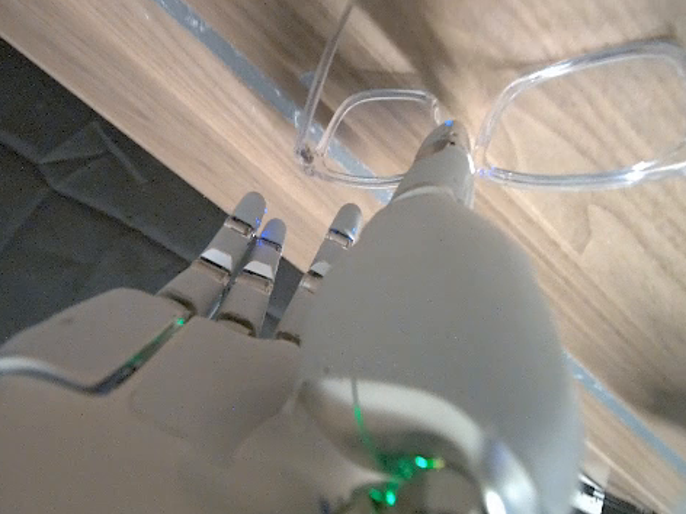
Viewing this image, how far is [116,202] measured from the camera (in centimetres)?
37.9

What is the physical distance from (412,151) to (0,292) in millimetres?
447

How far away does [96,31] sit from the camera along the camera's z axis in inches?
9.52

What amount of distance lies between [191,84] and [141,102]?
9.9 cm

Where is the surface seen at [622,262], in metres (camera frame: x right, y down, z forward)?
(0.148, 0.003, 0.189)

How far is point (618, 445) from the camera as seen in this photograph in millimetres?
414

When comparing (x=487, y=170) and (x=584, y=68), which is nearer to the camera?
(x=584, y=68)

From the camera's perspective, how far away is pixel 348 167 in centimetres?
23.3

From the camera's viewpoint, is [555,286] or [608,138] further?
[555,286]

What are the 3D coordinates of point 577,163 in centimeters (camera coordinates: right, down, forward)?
(10.3, -3.8, 15.6)

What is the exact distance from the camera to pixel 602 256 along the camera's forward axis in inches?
7.57

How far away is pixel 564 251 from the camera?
0.20 m

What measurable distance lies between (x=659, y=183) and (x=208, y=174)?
36.0 centimetres

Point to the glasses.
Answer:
(589,119)

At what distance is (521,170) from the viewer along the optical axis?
17.3 centimetres

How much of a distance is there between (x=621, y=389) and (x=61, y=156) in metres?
0.62

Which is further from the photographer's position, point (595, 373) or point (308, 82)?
point (595, 373)

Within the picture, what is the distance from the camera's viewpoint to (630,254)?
183 millimetres
